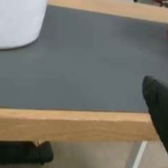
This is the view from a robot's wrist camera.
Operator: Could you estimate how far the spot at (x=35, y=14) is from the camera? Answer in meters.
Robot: About 0.35 m
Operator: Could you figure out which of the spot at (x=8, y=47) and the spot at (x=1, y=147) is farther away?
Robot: The spot at (x=1, y=147)
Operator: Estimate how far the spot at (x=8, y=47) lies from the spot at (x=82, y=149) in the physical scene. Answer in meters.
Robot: About 1.21 m
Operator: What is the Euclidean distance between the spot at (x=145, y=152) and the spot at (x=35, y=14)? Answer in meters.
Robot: About 1.48 m
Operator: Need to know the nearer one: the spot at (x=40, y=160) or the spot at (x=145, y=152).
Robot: The spot at (x=40, y=160)
